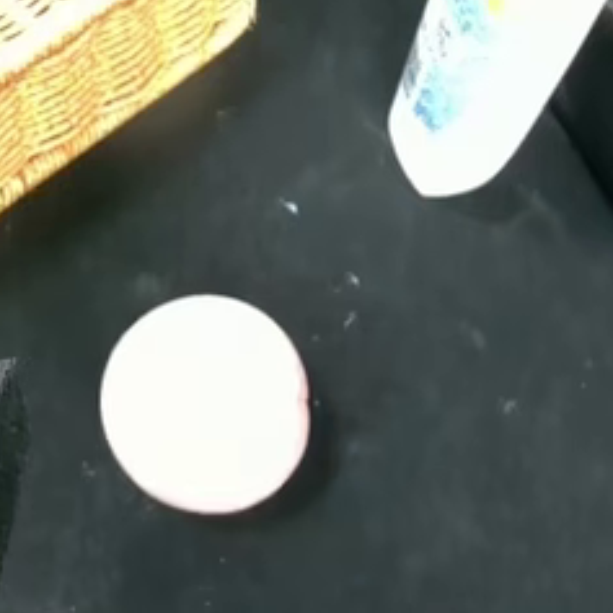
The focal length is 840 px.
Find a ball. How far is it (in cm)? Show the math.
Position in the image: (205, 402)
Opposite edges: (158, 309), (256, 506)
Size in the image = √((256 - 158)² + (506 - 309)²) = 220 px
Physical size ≈ 6.8 cm
Depth = focal length · physical size / size in the image = 840 · 6.8 / 220 = 26.0 cm
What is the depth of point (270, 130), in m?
0.327
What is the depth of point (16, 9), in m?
0.255
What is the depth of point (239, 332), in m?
0.259
